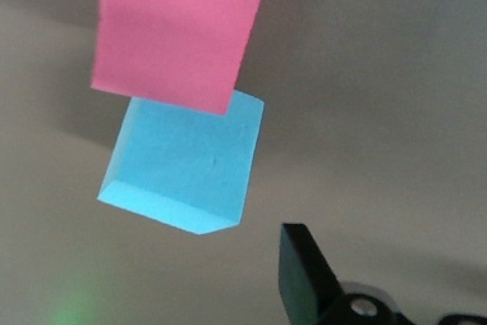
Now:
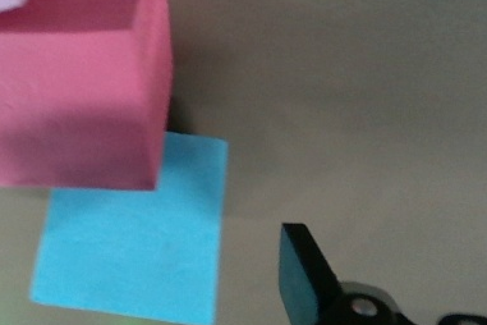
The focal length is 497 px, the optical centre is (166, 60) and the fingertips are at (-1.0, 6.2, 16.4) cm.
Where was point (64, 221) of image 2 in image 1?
[141, 132]
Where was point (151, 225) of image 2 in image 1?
[205, 147]
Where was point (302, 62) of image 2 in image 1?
[325, 58]
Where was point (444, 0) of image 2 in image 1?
[430, 34]
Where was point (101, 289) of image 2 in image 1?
[164, 184]
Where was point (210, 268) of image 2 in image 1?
[244, 183]
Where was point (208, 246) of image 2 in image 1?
[244, 169]
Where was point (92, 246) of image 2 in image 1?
[162, 152]
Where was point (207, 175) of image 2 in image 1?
[248, 121]
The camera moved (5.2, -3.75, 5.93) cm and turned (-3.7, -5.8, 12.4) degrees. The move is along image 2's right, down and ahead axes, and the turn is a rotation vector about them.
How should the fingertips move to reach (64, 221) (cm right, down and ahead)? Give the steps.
Match in image 1: (141, 132)
Lens distortion: small
Corrected for the turn = (141, 132) rotated by (3.7, 5.8, -12.4) degrees = (203, 98)
Parallax in x = 203 - 64 = 139 px
Pixels from centre = 203 - 166 = 37 px
Depth = (focal length · move right - pixels from centre · move ahead) / parallax = (497 · 5.2 - 37 · 5.93) / 139 = (2584.4 - 219.41) / 139 = 2364.99 / 139 = 17.0 cm
Right of the camera = (x - centre x) · depth / focal length = (64 - 166) · 17.0 / 497 = -3.5 cm
Down from the camera = (y - centre y) · depth / focal length = (221 - 60) · 17.0 / 497 = 5.5 cm
From the fingertips = (right, down, depth) - fingertips = (-3.5, 5.5, 17.0) - (-1.0, 6.2, 16.4) = (-2.5, -0.7, 0.6) cm
Would closing now pinch that exact spot? maybe
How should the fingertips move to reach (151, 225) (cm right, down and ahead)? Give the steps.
Match in image 1: (205, 147)
Lens distortion: small
Corrected for the turn = (205, 147) rotated by (3.7, 5.8, -12.4) degrees = (270, 100)
Parallax in y = 100 - 225 = -125 px
Pixels from centre = 100 - 60 = 40 px
Depth = (focal length · move down - pixels from centre · move ahead) / parallax = (497 · (-3.75) - 40 · 5.93) / (-125) = (-1863.75 - 237.2) / (-125) = -2100.95 / (-125) = 16.8 cm
Right of the camera = (x - centre x) · depth / focal length = (151 - 166) · 16.8 / 497 = -0.5 cm
Down from the camera = (y - centre y) · depth / focal length = (225 - 60) · 16.8 / 497 = 5.6 cm
From the fingertips = (right, down, depth) - fingertips = (-0.5, 5.6, 16.8) - (-1.0, 6.2, 16.4) = (0.5, -0.6, 0.4) cm
Would closing now pinch that exact spot? yes
